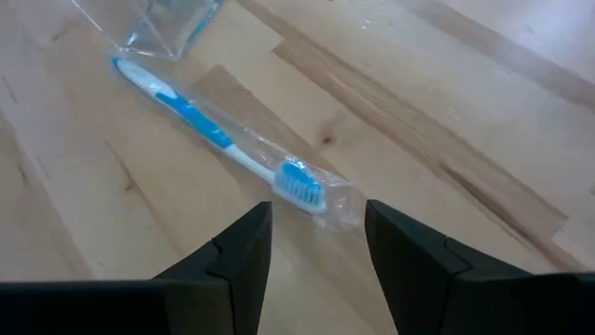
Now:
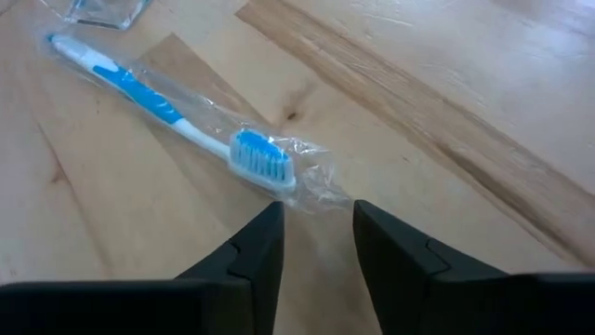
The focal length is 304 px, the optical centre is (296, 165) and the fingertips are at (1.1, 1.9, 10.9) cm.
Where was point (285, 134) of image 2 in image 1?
[321, 163]
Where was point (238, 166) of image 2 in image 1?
[281, 190]
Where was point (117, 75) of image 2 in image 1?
[177, 102]
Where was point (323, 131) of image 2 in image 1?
[352, 154]
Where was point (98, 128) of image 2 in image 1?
[161, 147]
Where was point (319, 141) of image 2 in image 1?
[348, 165]
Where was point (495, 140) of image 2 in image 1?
[483, 161]
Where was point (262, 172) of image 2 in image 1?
[300, 197]
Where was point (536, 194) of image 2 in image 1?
[515, 204]
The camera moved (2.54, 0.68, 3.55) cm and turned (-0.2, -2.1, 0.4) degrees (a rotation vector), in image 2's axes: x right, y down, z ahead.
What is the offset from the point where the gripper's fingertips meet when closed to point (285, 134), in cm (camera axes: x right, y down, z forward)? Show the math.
In image 1: (321, 163)
Lens distortion: small
Without the rotation = (321, 163) rotated by (0.2, 2.1, -0.4) degrees = (332, 162)
Disparity in x = 332 - 285 = 47 px
Pixels from centre = 332 - 296 = 36 px
Depth = (focal length * move right - pixels from centre * move ahead) / disparity = (304 * 2.54 - 36 * 3.55) / 47 = (772.16 - 127.8) / 47 = 644.36 / 47 = 13.7 cm
Right of the camera = (x - centre x) * depth / focal length = (285 - 296) * 13.7 / 304 = -0.5 cm
Down from the camera = (y - centre y) * depth / focal length = (134 - 165) * 13.7 / 304 = -1.4 cm
From the fingertips = (right, down, depth) - fingertips = (-0.5, -1.4, 13.7) - (1.1, 1.9, 10.9) = (-1.6, -3.3, 2.8) cm
Between the fingers? no
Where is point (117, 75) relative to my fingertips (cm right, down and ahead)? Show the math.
In image 1: (177, 102)
Lens distortion: small
Without the rotation = (177, 102) rotated by (0.2, 2.1, -0.4) degrees = (189, 103)
Disparity in x = 189 - 117 = 72 px
Pixels from centre = 189 - 296 = -107 px
Depth = (focal length * move right - pixels from centre * move ahead) / disparity = (304 * 2.54 - (-107) * 3.55) / 72 = (772.16 - (-379.85)) / 72 = 1152.01 / 72 = 16.0 cm
Right of the camera = (x - centre x) * depth / focal length = (117 - 296) * 16.0 / 304 = -9.4 cm
Down from the camera = (y - centre y) * depth / focal length = (75 - 165) * 16.0 / 304 = -4.7 cm
From the fingertips = (right, down, depth) - fingertips = (-9.4, -4.7, 16.0) - (1.1, 1.9, 10.9) = (-10.5, -6.6, 5.1) cm
Between the fingers? no
